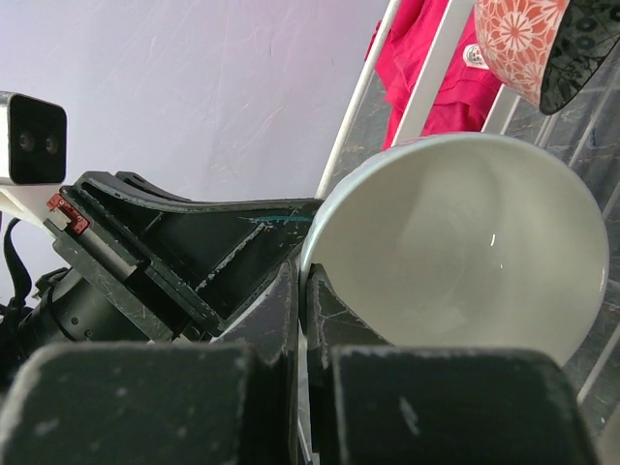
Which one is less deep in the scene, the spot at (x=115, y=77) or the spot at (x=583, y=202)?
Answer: The spot at (x=583, y=202).
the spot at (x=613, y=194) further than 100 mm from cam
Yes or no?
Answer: Yes.
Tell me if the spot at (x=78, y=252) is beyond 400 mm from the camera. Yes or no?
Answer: No.
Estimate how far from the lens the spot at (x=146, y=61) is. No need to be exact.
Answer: 540 mm.
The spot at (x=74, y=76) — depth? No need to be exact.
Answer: 523 mm.
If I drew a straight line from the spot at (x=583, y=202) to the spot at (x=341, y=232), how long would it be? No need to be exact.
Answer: 87 mm.
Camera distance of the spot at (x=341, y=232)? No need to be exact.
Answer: 151 mm.
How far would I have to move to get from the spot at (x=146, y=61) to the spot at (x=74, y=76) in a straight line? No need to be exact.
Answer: 100 mm.
